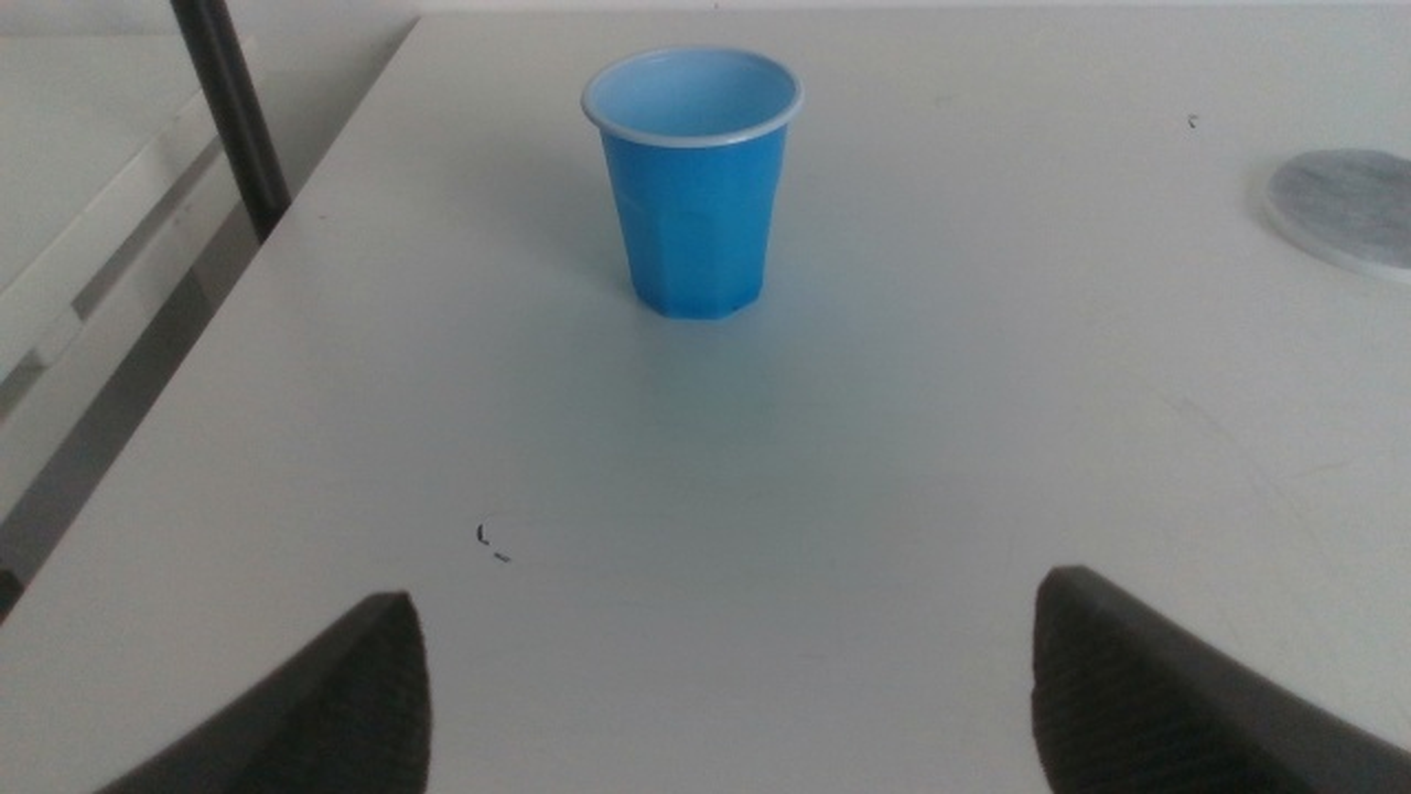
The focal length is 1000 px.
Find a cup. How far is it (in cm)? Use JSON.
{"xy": [688, 181], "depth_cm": 32.6}
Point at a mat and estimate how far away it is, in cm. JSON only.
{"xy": [1348, 208], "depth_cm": 40.5}
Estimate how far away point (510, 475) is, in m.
0.315
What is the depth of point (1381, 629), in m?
0.260
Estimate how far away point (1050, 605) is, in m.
0.112
